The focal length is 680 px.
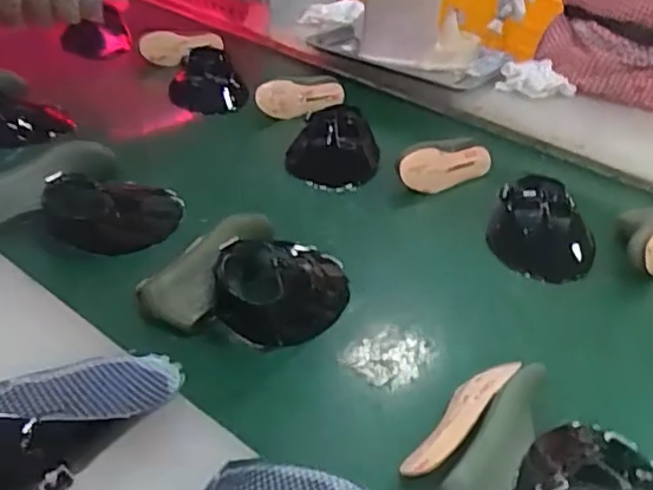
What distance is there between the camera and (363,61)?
1440mm

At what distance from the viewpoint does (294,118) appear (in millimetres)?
1230

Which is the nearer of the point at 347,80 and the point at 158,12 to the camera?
the point at 347,80

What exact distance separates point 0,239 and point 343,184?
0.468m

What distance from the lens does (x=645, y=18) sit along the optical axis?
1.203m

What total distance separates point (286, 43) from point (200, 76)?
36.1cm

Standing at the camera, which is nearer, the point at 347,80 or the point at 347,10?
the point at 347,80

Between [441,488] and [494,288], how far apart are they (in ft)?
1.206

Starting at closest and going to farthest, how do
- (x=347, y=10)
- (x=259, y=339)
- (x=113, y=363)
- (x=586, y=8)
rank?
(x=113, y=363) → (x=259, y=339) → (x=586, y=8) → (x=347, y=10)

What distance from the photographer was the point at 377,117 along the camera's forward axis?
143.4cm

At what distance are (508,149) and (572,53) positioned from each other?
0.255m

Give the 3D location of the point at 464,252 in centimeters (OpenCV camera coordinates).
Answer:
(19.2, 1.0, 93.5)

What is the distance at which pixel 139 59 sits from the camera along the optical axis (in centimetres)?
147.6

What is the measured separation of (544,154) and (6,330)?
92.1 centimetres

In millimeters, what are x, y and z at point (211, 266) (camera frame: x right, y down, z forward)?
(-120, 22, 732)

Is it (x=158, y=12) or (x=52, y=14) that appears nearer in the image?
(x=52, y=14)

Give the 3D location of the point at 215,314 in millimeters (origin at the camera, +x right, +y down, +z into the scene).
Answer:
(-117, 73, 733)

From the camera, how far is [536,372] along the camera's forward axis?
64.2 cm

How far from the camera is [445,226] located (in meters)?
0.986

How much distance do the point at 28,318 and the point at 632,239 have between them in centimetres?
72.6

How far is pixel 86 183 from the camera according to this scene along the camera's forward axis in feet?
2.929

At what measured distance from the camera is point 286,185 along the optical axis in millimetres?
1045

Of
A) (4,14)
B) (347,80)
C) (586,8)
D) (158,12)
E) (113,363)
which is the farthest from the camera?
(158,12)
